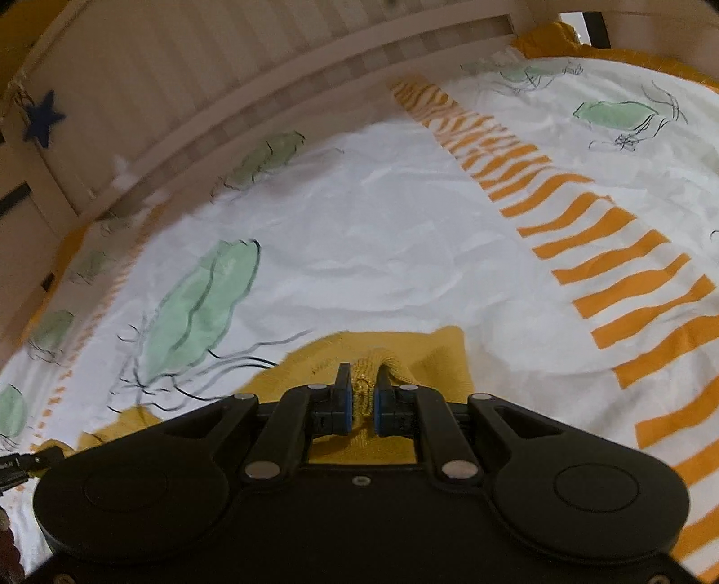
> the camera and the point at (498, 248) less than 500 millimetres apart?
yes
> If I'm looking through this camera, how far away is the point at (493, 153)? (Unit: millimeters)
approximately 350 millimetres
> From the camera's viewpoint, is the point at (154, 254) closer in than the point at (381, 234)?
no
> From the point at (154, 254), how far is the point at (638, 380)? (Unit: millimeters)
approximately 857 millimetres
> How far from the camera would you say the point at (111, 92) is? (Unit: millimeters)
approximately 782 millimetres
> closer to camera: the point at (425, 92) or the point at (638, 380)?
the point at (638, 380)
